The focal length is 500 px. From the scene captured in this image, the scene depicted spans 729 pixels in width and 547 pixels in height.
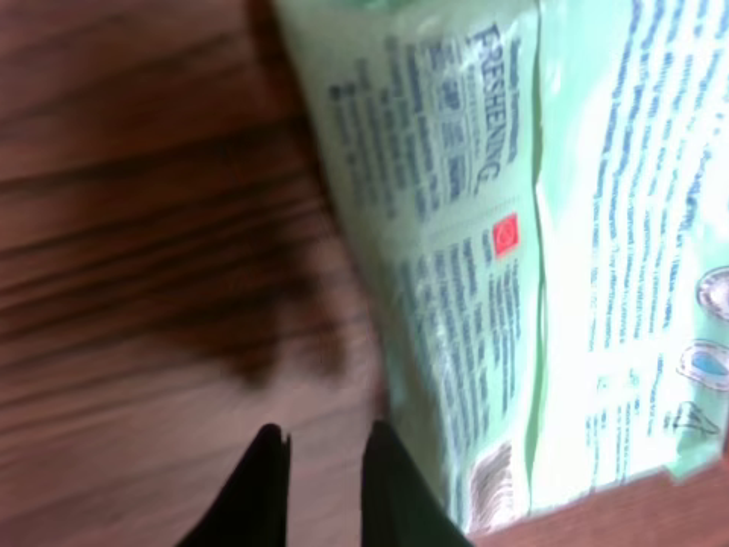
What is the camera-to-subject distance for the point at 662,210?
0.367 feet

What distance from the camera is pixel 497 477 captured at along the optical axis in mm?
128

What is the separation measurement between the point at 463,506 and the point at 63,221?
11.1cm

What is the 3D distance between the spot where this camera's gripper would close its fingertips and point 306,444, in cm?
1.9

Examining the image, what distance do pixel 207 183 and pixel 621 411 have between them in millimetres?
116

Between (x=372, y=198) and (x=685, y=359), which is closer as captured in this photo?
(x=372, y=198)

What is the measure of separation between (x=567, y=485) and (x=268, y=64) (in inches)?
5.10

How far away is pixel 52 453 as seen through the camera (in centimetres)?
9.8

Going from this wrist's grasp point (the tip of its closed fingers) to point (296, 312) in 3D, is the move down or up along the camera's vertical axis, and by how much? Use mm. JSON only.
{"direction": "up", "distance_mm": 26}

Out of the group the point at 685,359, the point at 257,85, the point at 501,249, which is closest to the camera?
the point at 257,85

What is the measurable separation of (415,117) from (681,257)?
0.072 meters

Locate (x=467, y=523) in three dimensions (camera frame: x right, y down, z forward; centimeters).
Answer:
(2.6, 6.4, 12.8)

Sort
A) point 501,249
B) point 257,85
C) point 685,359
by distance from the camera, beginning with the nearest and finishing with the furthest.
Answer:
1. point 257,85
2. point 501,249
3. point 685,359

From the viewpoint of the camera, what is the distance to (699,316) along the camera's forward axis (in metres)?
0.125

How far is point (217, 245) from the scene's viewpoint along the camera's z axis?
0.297 feet

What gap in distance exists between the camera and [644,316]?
0.121 meters

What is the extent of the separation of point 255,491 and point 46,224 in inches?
2.30

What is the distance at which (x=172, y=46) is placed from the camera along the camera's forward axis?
0.253 ft

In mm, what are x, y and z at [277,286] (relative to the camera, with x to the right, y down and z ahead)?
(-17, 3, 97)

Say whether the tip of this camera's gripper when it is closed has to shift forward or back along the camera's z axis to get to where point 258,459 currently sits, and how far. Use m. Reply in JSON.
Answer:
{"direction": "back", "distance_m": 0.019}

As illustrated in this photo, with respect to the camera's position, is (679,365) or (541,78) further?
(679,365)

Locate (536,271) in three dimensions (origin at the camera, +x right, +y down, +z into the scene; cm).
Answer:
(3.6, 0.0, 10.8)

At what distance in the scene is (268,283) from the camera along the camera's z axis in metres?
0.096

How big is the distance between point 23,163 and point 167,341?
0.041 meters

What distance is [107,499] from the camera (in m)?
0.105

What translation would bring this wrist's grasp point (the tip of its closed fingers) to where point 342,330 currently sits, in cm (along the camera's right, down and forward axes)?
(0.5, -2.2, 0.9)

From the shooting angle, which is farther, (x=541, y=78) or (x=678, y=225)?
(x=678, y=225)
